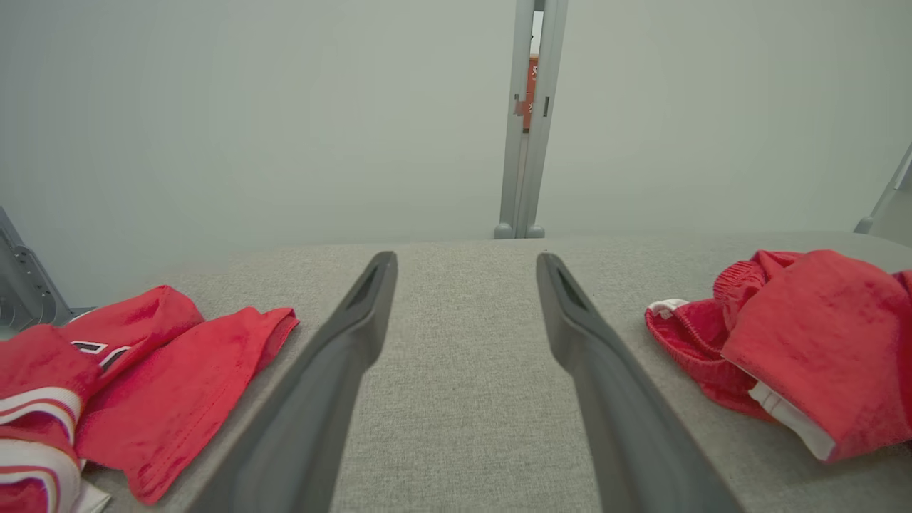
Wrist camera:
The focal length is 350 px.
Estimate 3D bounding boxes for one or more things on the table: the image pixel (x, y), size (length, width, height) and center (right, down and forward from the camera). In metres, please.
red garment: [154, 418]; [0.125, 0.082, 0.027]; [-0.172, 0.078, 0.225] m

